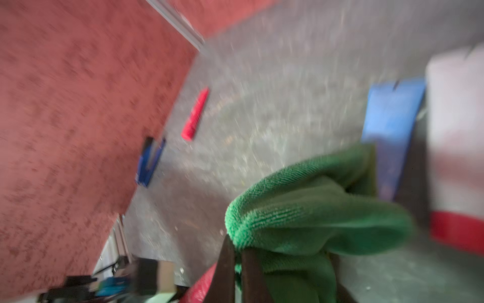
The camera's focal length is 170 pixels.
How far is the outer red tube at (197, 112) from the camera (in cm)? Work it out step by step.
Actual size ≈ 15.6 cm
Endpoints: (185, 140), (208, 88)
Apparent size = √((208 - 185)² + (140 - 88)²) = 57 px
Depth = focal length · actual size / apparent size = 170 · 15.6 / 57 = 46.5 cm
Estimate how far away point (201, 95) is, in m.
0.490
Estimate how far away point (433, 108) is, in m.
0.152
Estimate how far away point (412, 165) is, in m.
0.157
